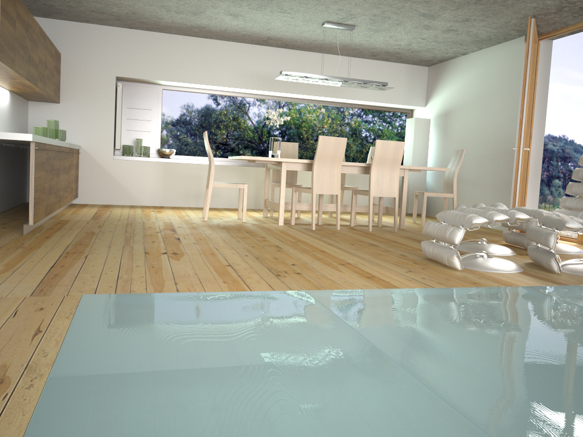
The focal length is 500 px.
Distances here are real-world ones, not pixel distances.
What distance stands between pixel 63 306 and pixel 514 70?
609 cm

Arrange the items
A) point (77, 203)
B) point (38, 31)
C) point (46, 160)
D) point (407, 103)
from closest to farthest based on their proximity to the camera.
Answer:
point (46, 160) < point (38, 31) < point (77, 203) < point (407, 103)

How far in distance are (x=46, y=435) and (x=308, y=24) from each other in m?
5.86

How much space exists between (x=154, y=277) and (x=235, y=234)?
6.49ft

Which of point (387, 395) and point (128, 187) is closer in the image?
point (387, 395)

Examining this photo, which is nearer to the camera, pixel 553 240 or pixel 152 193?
pixel 553 240

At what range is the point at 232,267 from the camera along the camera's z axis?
10.6 feet

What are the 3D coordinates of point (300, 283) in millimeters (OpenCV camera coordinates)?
(54, 456, 2884)

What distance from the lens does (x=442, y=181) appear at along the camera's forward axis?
7.85 metres

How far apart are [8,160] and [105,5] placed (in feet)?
6.99

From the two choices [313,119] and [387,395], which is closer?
[387,395]

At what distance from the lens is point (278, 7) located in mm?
5674

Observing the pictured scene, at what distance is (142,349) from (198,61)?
20.2ft

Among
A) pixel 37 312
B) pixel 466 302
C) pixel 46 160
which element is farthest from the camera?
pixel 46 160

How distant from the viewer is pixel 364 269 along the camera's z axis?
3395mm

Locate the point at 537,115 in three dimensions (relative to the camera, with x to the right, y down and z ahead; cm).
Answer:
(312, -112, 642)

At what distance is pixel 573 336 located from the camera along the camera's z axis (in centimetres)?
216

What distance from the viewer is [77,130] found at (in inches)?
271

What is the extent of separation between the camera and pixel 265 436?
1.22 meters

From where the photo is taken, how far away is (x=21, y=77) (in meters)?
4.62

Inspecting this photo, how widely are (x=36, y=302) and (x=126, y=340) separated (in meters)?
0.67

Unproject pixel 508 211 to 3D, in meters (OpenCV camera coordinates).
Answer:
(1.57, 0.06, 3.65)

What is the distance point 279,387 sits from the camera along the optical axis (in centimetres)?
150
